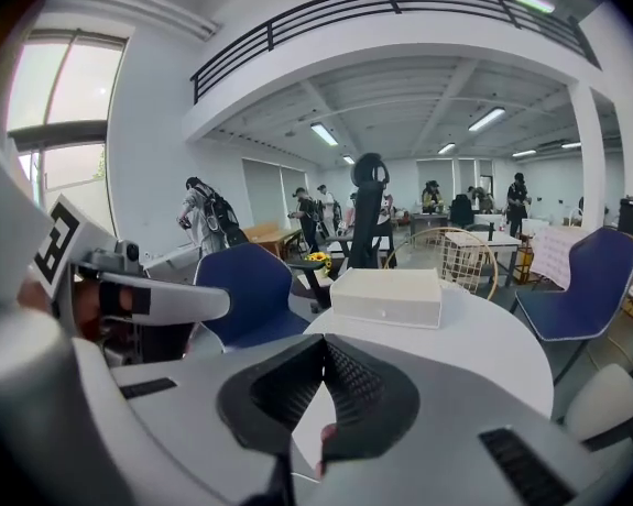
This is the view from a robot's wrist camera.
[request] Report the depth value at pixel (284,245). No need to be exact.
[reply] 139 in
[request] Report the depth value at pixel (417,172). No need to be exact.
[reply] 192 in
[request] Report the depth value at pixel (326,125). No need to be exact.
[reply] 115 in
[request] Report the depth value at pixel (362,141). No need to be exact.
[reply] 158 in
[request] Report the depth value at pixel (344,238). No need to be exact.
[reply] 52 in
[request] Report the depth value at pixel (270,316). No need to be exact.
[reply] 31 in
